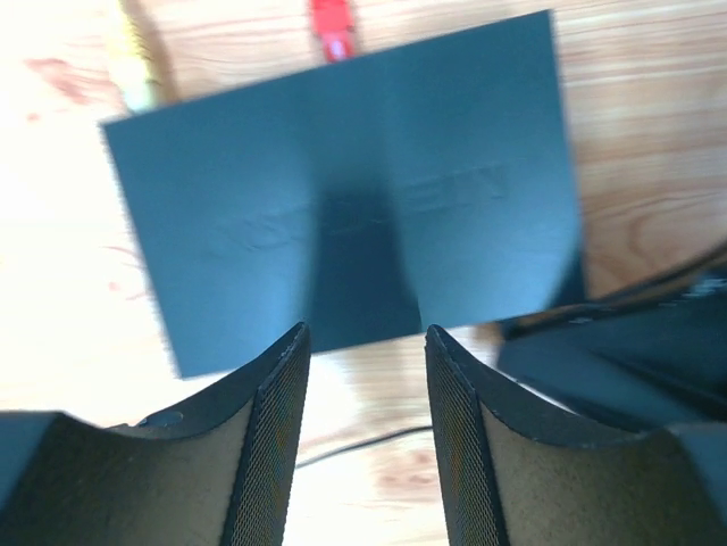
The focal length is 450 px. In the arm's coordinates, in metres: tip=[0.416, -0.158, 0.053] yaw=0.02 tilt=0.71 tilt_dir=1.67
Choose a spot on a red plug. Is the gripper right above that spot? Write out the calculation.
Red plug: pixel (339, 34)
Where the gripper would land: (370, 327)
Gap right in the image ≈ -0.013 m
Gap up in the image ≈ 0.105 m
Image right, in the arm's axes = (cos(yaw), sin(yaw)) = (cos(0.02), sin(0.02)) = (1.000, 0.020)
Image up, in the arm's axes = (-sin(yaw), cos(yaw)) = (-0.020, 1.000)
Move = gap right × image right + gap up × image up = -0.013 × (1.000, 0.020) + 0.105 × (-0.020, 1.000) = (-0.015, 0.105) m
New position = tip + move = (0.416, -0.158) + (-0.015, 0.105) = (0.401, -0.053) m
Distance to move = √((-0.015)² + 0.105²) = 0.106 m
Lined up (within 0.02 m)? 0.106 ≥ 0.02, so no
